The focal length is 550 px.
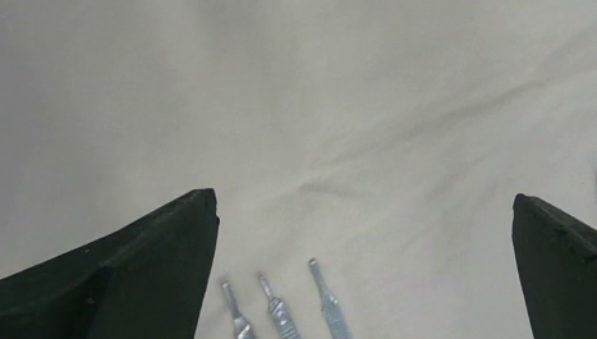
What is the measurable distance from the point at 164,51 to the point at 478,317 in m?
0.248

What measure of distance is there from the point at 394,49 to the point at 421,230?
109 millimetres

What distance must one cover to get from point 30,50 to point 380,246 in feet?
0.672

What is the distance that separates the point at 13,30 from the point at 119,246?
0.649 feet

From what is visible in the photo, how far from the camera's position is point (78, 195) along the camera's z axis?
0.289m

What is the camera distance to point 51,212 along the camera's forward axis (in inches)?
11.39

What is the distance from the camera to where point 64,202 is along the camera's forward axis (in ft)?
0.948

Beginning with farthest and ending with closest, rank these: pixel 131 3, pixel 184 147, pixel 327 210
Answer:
pixel 327 210
pixel 184 147
pixel 131 3

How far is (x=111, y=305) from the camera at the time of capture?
95 mm

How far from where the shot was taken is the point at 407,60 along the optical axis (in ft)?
0.962

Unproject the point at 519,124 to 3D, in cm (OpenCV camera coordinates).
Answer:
(13.2, -2.6, 31.4)

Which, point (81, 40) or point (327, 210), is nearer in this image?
point (81, 40)

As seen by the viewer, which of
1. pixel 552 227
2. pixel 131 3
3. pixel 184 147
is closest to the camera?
pixel 552 227

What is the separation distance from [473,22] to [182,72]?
15.7 cm

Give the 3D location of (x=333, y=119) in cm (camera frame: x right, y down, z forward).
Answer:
(1.9, -2.7, 29.6)

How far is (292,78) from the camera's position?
11.29 inches

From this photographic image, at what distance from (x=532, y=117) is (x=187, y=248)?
0.824 ft

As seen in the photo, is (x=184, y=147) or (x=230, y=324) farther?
(x=230, y=324)

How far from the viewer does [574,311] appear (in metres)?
0.099

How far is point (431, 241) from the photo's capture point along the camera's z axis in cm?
32.7

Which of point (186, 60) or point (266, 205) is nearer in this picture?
point (186, 60)

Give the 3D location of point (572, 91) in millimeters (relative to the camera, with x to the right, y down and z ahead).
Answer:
(165, -47, 313)

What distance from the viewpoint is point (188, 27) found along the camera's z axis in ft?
0.894
